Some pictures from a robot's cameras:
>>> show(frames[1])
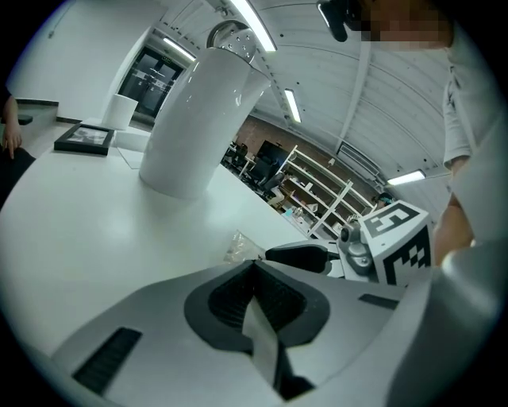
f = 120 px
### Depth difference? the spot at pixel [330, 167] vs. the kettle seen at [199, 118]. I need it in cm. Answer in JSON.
{"answer_cm": 341}

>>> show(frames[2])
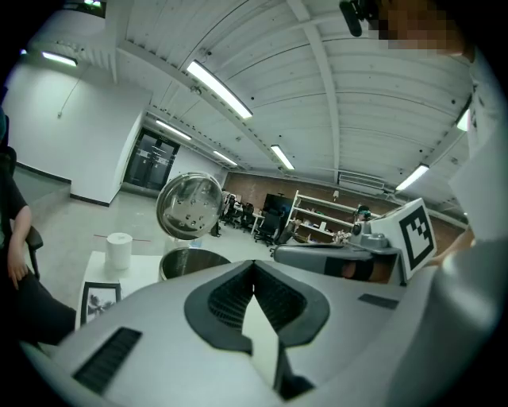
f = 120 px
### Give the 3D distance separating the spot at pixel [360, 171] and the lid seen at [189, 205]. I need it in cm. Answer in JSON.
{"answer_cm": 405}

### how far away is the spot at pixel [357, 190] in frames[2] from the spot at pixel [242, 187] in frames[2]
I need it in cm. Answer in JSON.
{"answer_cm": 451}

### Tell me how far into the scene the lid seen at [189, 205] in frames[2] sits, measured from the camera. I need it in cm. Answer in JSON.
{"answer_cm": 18}

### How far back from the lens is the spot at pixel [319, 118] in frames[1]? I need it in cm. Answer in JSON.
{"answer_cm": 270}

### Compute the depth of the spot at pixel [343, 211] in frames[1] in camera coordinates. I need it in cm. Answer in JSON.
{"answer_cm": 332}

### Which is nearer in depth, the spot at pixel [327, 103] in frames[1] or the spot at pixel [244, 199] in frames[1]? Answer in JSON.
{"answer": "spot at pixel [244, 199] in frames[1]"}

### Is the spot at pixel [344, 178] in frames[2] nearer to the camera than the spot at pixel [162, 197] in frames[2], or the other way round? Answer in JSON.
{"answer": "spot at pixel [162, 197] in frames[2]"}

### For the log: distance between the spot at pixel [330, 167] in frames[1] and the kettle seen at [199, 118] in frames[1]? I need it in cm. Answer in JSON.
{"answer_cm": 447}

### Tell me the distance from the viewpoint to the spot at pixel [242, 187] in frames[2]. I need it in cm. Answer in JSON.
{"answer_cm": 543}

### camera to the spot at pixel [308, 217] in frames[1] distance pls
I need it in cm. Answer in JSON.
{"answer_cm": 372}

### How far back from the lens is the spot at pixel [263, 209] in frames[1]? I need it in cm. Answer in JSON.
{"answer_cm": 40}

